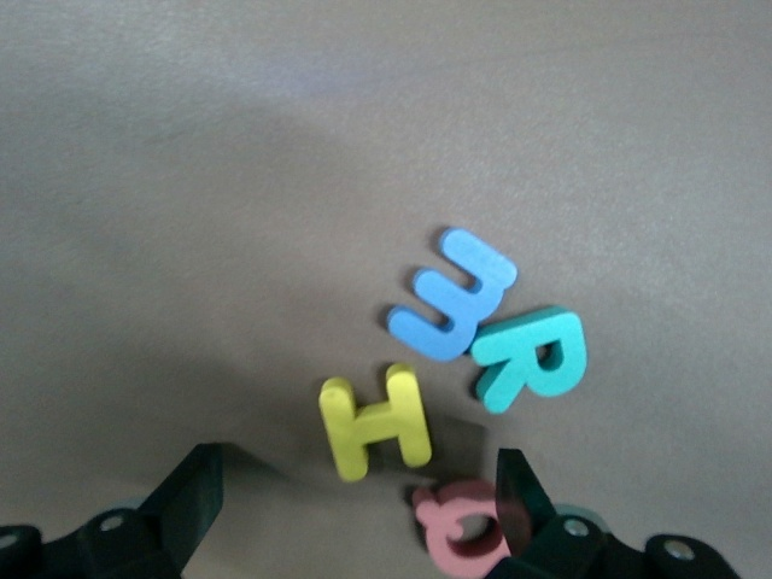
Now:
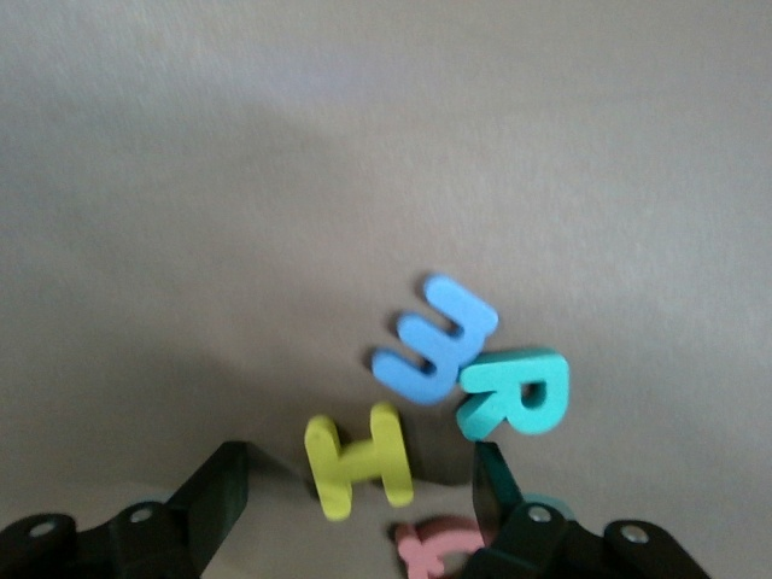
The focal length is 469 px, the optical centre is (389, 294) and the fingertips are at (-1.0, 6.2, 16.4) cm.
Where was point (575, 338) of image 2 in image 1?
[595, 294]
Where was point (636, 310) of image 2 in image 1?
[657, 265]
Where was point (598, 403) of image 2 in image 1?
[619, 361]
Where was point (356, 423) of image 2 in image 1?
[371, 385]
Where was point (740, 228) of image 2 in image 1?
[766, 178]
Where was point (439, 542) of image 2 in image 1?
[458, 505]
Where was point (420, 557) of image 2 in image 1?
[438, 520]
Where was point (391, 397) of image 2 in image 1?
[408, 356]
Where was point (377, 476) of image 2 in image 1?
[394, 437]
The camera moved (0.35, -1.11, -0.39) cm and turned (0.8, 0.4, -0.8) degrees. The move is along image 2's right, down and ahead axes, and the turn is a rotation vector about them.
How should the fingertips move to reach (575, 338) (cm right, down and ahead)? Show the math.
Same point in image 1: (595, 294)
Lens distortion: small
Corrected for the turn = (595, 294) rotated by (-0.8, -0.4, 0.8) degrees = (591, 303)
Parallax in y = 303 − 338 = -35 px
Pixels from centre = 303 − 294 = 9 px
Depth = (focal length × move down − pixels from centre × move ahead) / parallax = (469 × (-1.11) − 9 × (-0.39)) / (-35) = (-520.59 − (-3.51)) / (-35) = -517.08 / (-35) = 14.8 cm
Right of the camera = (x − centre x) × depth / focal length = (575 − 389) × 14.8 / 469 = 5.9 cm
Down from the camera = (y − centre y) × depth / focal length = (338 − 294) × 14.8 / 469 = 1.4 cm
Offset = (right, down, depth) − fingertips = (5.9, 1.4, 14.8) − (-1.0, 6.2, 16.4) = (6.9, -4.8, -1.6) cm
Between the fingers? no
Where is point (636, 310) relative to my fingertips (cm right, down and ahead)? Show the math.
Same point in image 1: (657, 265)
Lens distortion: small
Corrected for the turn = (657, 265) rotated by (-0.8, -0.4, 0.8) degrees = (653, 275)
Parallax in y = 275 − 310 = -35 px
Pixels from centre = 275 − 294 = -19 px
Depth = (focal length × move down − pixels from centre × move ahead) / parallax = (469 × (-1.11) − (-19) × (-0.39)) / (-35) = (-520.59 − 7.41) / (-35) = -528 / (-35) = 15.1 cm
Right of the camera = (x − centre x) × depth / focal length = (636 − 389) × 15.1 / 469 = 8.0 cm
Down from the camera = (y − centre y) × depth / focal length = (310 − 294) × 15.1 / 469 = 0.5 cm
Offset = (right, down, depth) − fingertips = (8.0, 0.5, 15.1) − (-1.0, 6.2, 16.4) = (9.0, -5.7, -1.3) cm
Between the fingers? no
